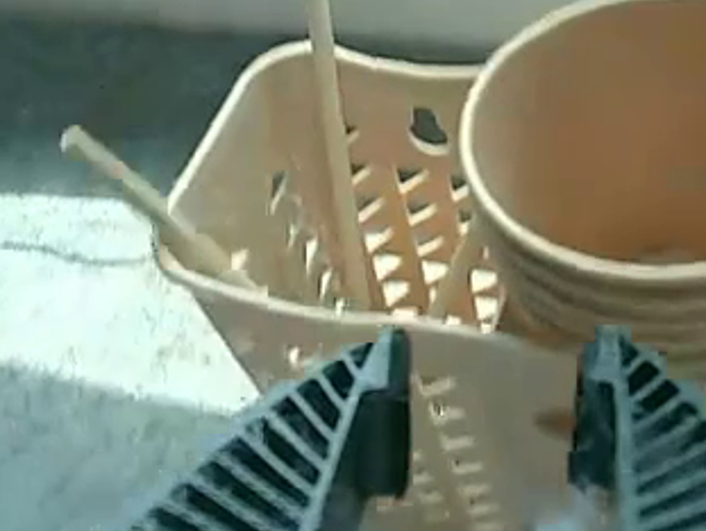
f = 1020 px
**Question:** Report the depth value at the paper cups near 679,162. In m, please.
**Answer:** Its depth is about 0.229 metres.

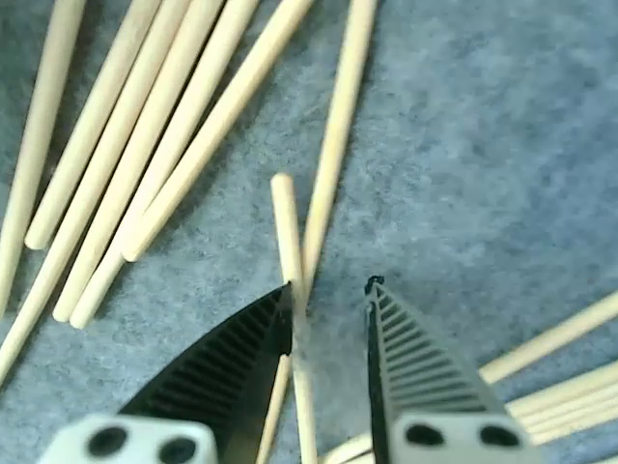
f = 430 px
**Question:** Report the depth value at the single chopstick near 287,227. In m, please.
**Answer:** Its depth is about 0.120 metres.

